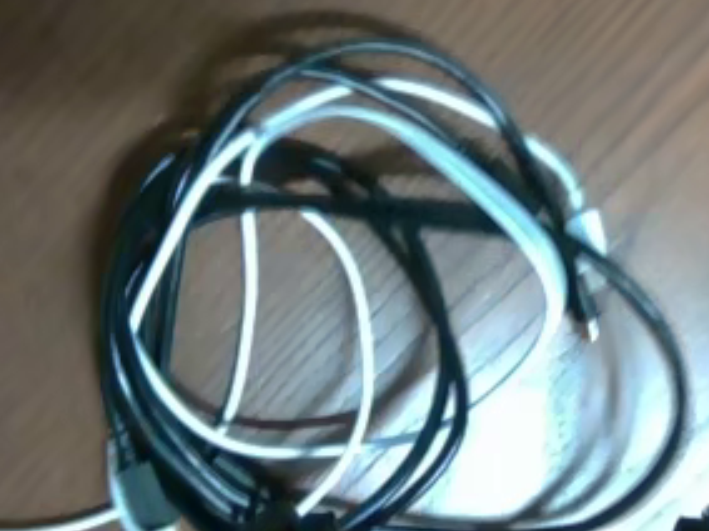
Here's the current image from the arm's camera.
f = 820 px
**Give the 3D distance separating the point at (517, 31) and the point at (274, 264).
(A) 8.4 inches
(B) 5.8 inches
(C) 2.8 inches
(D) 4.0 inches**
(D)

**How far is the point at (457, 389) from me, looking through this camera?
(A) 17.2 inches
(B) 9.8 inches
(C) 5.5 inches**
(B)

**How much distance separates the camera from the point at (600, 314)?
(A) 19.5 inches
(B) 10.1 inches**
(B)

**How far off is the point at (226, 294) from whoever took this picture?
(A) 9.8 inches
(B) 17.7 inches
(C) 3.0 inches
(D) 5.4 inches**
(A)

